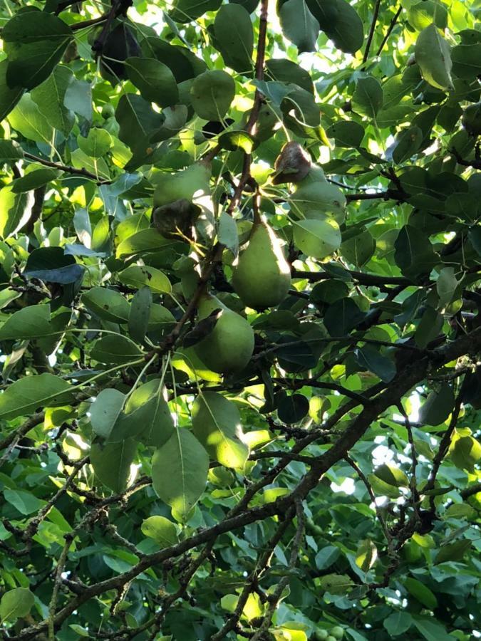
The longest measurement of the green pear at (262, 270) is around 8.0 centimetres.
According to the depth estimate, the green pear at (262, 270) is 113.9 centimetres from the camera.
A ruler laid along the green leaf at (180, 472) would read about 8.5 centimetres.
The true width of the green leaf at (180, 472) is 5.2 centimetres.
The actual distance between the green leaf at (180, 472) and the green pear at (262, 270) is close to 20.6 centimetres.
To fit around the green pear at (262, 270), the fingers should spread 5.2 centimetres.
